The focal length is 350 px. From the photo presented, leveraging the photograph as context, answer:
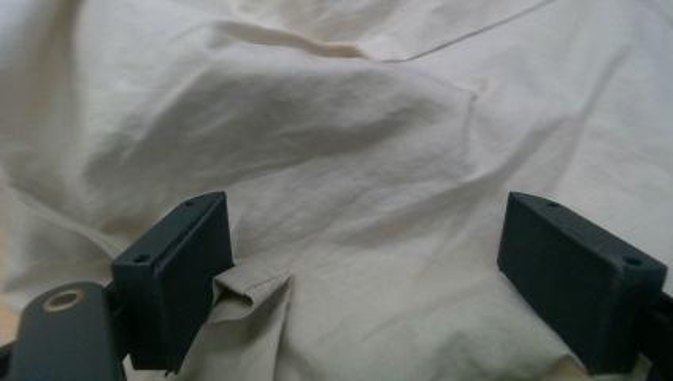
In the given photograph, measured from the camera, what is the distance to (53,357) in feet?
0.161

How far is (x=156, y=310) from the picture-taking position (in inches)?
2.56

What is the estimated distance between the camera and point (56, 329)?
0.179 feet

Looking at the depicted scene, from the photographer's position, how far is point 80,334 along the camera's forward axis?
0.175ft

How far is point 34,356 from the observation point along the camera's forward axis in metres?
0.050

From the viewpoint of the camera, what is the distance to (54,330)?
0.054 metres

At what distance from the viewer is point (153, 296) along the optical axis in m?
0.065
